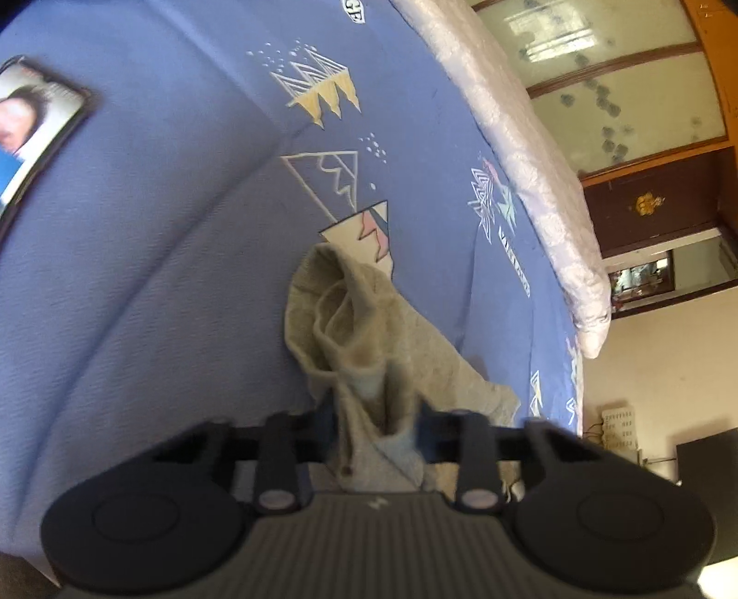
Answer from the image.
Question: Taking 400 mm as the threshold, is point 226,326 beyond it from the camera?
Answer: No

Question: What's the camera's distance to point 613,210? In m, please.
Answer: 2.211 m or so.

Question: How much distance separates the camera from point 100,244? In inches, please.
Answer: Roughly 4.5 in.

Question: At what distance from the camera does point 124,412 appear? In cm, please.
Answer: Looks like 11.1 cm.

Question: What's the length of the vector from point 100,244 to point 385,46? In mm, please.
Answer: Somewhere around 505 mm.

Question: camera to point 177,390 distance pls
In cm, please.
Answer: The camera is 13.5 cm from point 177,390.

